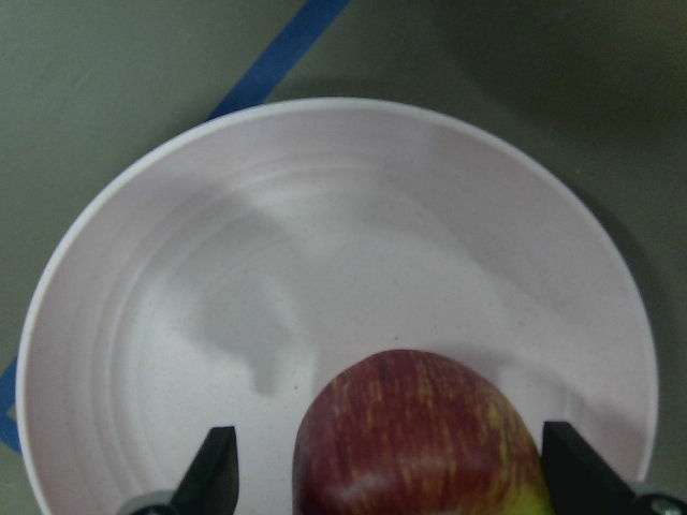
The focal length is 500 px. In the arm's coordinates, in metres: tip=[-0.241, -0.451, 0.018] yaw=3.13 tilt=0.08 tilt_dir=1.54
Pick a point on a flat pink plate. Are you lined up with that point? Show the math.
Flat pink plate: at (322, 235)
Where the gripper would land: (381, 411)
Error right in the picture ≈ -0.020 m
Error up in the picture ≈ 0.063 m
Picture right, in the arm's axes = (cos(yaw), sin(yaw)) = (cos(3.13), sin(3.13)) = (-1.000, 0.012)
Picture up, in the arm's axes = (-sin(yaw), cos(yaw)) = (-0.012, -1.000)
Move = error right × picture right + error up × picture up = -0.020 × (-1.000, 0.012) + 0.063 × (-0.012, -1.000) = (0.019, -0.063) m
Target = tip + move = (-0.241, -0.451) + (0.019, -0.063) = (-0.222, -0.514) m
Distance to move = √(0.019² + (-0.063)²) = 0.066 m
Lined up (within 0.02 m)? 0.066 ≥ 0.02, so no
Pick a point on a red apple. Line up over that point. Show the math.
Red apple: at (419, 440)
Where the gripper would land: (381, 411)
Error right in the picture ≈ 0.006 m
Error up in the picture ≈ 0.019 m (as if seen from straight overhead; perspective puts the point's pixel below the landing spot)
Picture right, in the arm's axes = (cos(yaw), sin(yaw)) = (cos(3.13), sin(3.13)) = (-1.000, 0.012)
Picture up, in the arm's axes = (-sin(yaw), cos(yaw)) = (-0.012, -1.000)
Move = error right × picture right + error up × picture up = 0.006 × (-1.000, 0.012) + 0.019 × (-0.012, -1.000) = (-0.006, -0.019) m
Target = tip + move = (-0.241, -0.451) + (-0.006, -0.019) = (-0.247, -0.470) m
Distance to move = √((-0.006)² + (-0.019)²) = 0.01992 m
Already lined up (within 0.02 m)? 0.01992 < 0.02, so yes
